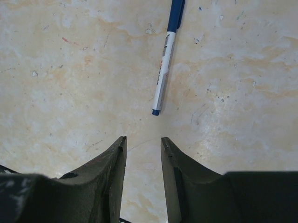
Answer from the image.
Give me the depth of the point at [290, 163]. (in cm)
22.0 cm

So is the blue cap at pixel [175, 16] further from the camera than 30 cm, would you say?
nope

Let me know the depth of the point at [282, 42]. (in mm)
198 mm

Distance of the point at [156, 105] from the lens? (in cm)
22.4 cm

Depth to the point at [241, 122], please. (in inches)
8.7 in

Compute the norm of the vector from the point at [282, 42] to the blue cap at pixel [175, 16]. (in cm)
12.1 cm

